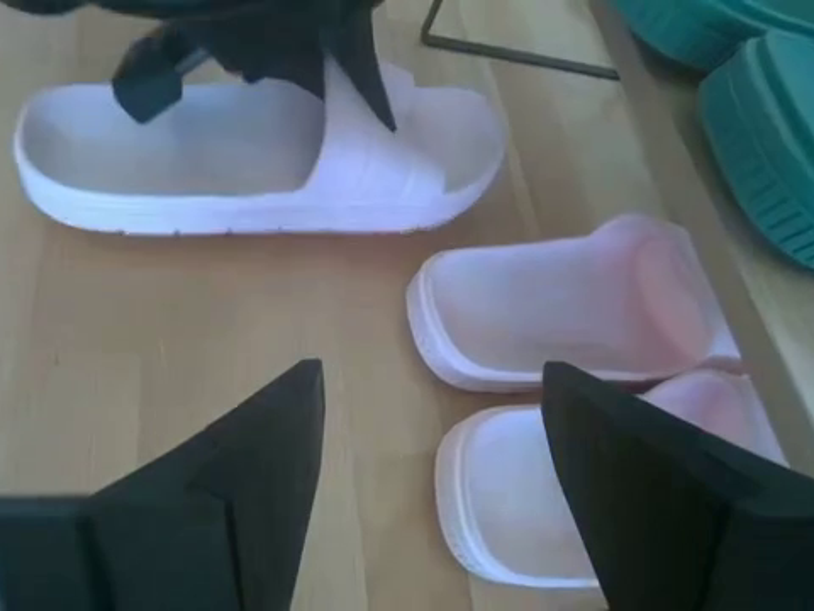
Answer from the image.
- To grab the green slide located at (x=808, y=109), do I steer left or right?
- Right.
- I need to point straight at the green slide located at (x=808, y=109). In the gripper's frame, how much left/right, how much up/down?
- Right 10.8 centimeters and up 5.4 centimeters.
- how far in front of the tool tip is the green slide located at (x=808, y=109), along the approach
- 6.3 centimeters.
